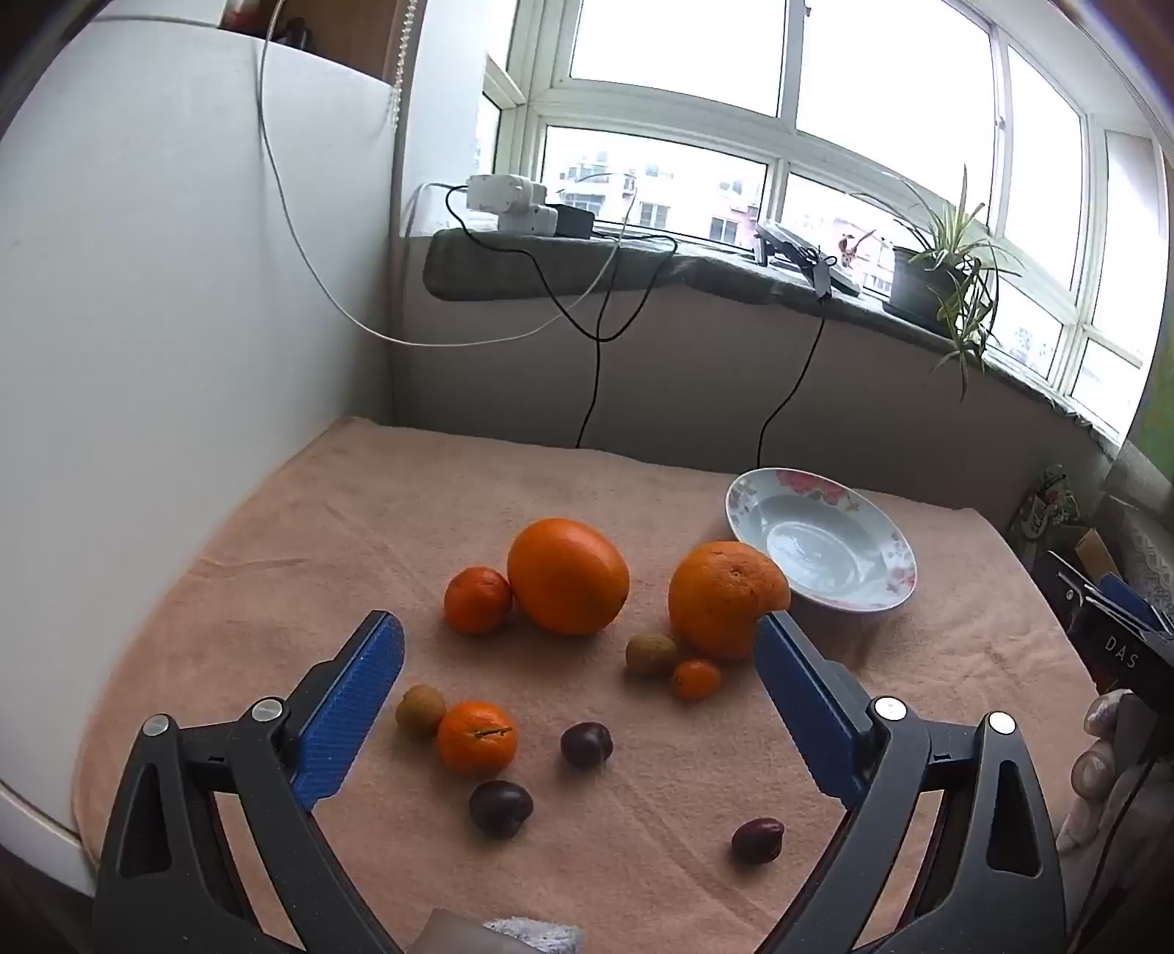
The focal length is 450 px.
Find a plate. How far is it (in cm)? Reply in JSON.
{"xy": [841, 555], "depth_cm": 34.6}
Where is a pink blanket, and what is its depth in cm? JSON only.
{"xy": [368, 521], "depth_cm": 32.4}
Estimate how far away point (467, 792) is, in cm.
17.2
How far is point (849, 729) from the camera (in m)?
0.062
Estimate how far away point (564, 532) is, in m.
0.260
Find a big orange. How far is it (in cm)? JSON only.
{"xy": [569, 577], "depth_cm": 24.2}
